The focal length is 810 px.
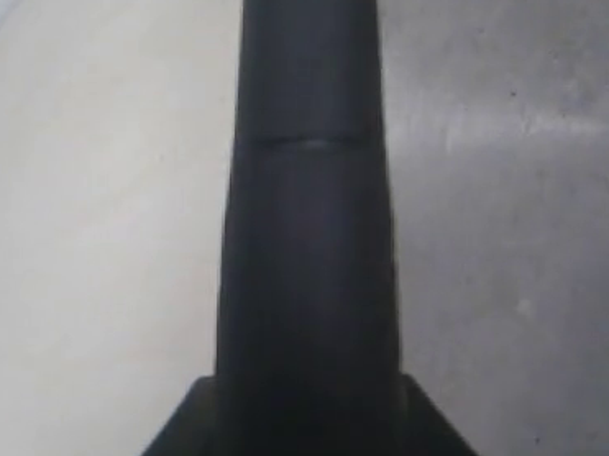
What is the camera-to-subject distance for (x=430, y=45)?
199 mm

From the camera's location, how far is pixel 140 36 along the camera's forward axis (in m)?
0.379

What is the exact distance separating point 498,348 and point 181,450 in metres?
0.096

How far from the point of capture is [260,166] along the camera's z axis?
89 millimetres

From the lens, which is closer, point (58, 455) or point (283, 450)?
point (283, 450)

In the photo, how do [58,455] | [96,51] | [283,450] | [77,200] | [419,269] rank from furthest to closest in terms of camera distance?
[96,51] → [77,200] → [58,455] → [419,269] → [283,450]

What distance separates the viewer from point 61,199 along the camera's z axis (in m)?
0.413

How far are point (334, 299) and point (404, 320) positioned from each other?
0.108 meters

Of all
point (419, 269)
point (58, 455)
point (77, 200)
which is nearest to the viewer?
point (419, 269)

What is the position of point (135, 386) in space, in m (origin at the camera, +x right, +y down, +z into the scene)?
(-0.063, 0.059, 0.304)

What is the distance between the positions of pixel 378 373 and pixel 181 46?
27.9 cm

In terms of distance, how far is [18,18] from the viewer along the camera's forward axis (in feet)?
1.851

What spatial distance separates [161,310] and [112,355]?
4.0 centimetres

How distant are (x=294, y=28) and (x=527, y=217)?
3.65 inches

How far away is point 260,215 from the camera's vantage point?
87 mm

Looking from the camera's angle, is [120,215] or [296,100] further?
[120,215]

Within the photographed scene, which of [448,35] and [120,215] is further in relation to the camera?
[120,215]

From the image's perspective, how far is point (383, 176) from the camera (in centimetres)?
9.4

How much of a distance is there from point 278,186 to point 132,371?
0.776 ft

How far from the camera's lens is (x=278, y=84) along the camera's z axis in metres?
0.092

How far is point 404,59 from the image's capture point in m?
0.204

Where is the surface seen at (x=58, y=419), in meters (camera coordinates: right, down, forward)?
(-0.107, 0.083, 0.354)

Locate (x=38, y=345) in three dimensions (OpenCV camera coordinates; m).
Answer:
(-0.128, 0.057, 0.392)
